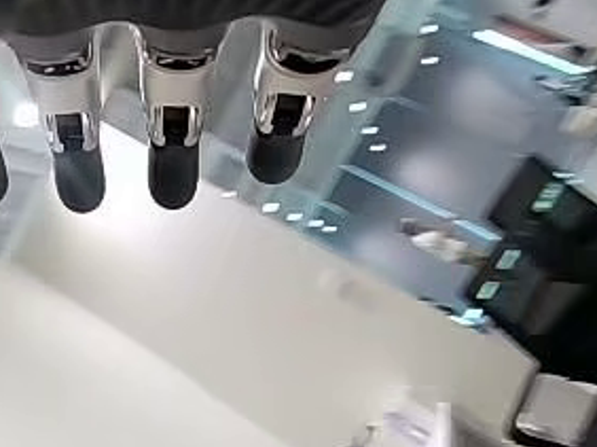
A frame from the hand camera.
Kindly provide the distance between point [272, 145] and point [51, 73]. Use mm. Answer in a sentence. The 3D distance between point [272, 145] and point [51, 73] comes to 61mm.
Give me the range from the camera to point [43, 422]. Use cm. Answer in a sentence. The camera is separated from point [43, 422] by 151.1cm.
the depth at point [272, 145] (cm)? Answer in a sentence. From where the picture was taken, point [272, 145] is about 17.4cm away.
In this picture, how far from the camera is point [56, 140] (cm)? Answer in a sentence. Seen from the camera, point [56, 140] lies at a depth of 16.2cm.
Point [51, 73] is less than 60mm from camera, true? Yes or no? No
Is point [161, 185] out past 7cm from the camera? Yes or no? Yes
